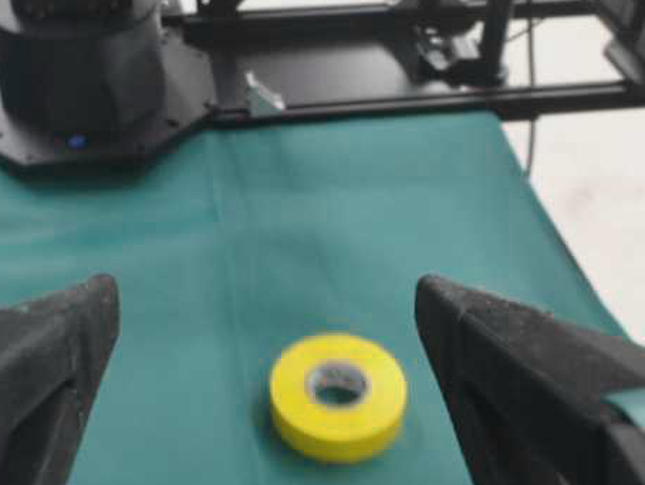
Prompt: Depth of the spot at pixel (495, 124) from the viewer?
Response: 74.5 cm

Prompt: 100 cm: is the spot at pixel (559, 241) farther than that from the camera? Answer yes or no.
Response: No

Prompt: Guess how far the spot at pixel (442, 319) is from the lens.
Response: 15.7 cm

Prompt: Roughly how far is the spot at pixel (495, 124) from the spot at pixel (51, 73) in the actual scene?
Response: 35.1 cm

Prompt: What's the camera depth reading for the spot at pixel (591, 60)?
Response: 88.8 cm

